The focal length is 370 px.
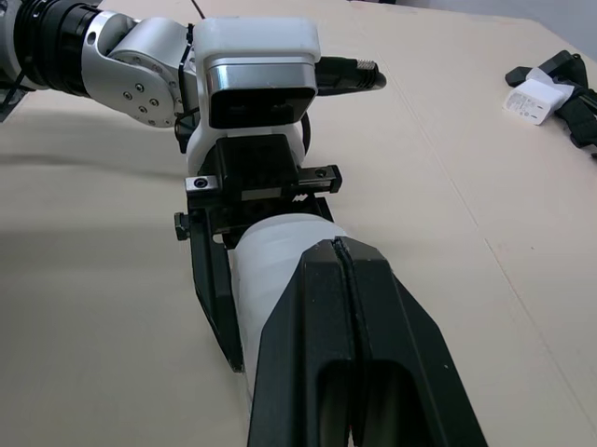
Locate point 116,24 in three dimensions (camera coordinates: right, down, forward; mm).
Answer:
(-106, -115, 208)

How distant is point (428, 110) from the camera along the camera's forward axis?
37.4 cm

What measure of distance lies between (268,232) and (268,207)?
5.1 centimetres

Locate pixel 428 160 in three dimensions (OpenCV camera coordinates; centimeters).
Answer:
(11.3, -5.6, 32.0)

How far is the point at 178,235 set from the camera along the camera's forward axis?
17.6 centimetres

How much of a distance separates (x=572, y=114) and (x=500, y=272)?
9.56 inches

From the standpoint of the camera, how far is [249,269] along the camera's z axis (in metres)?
0.117

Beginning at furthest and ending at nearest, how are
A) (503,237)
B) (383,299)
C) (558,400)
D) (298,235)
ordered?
(503,237) → (558,400) → (298,235) → (383,299)

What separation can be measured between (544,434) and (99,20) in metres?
0.325

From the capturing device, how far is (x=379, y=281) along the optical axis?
0.069 meters

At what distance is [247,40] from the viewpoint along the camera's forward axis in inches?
5.03

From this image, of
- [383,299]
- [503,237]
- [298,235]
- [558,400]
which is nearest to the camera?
[383,299]

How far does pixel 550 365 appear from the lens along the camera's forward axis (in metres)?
0.208

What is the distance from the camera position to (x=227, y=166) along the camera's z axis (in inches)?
6.18

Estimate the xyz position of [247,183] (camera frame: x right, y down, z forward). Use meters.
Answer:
(-0.022, -0.017, 0.156)

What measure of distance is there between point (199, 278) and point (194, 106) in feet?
0.377

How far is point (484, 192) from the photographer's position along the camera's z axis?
30.0cm

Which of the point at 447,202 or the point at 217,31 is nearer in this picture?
the point at 217,31

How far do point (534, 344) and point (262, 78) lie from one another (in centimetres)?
21.5

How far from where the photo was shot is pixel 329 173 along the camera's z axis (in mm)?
172

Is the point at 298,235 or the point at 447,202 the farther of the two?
the point at 447,202

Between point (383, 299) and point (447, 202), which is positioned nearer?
point (383, 299)
